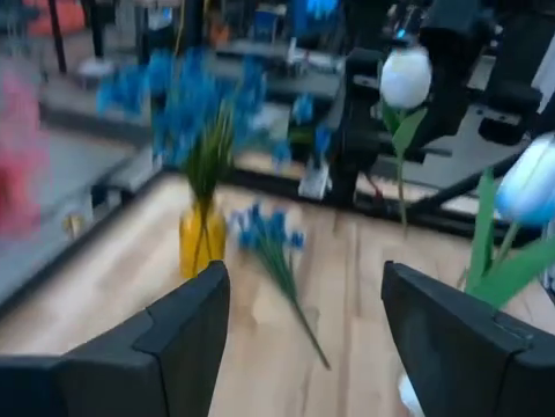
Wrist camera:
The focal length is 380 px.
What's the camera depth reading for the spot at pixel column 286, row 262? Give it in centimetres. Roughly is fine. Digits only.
58
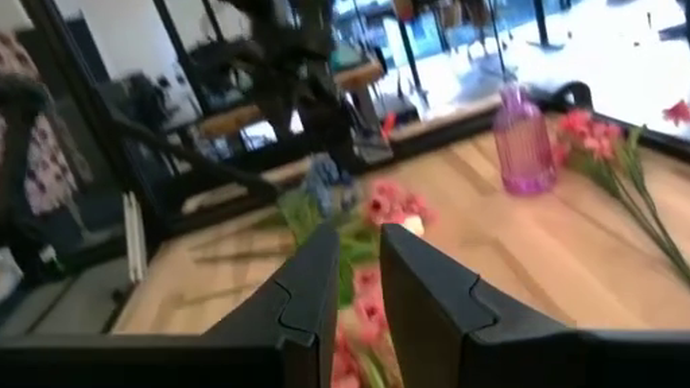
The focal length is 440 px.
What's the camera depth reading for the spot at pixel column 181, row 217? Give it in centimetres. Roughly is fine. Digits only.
92
